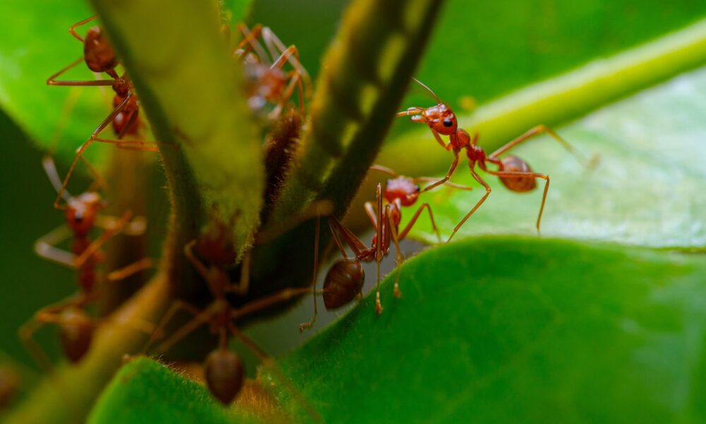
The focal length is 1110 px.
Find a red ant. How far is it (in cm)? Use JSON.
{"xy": [82, 264], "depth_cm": 5.9}
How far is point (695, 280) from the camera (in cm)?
3.0
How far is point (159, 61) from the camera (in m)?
0.032
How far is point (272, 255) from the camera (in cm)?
3.9
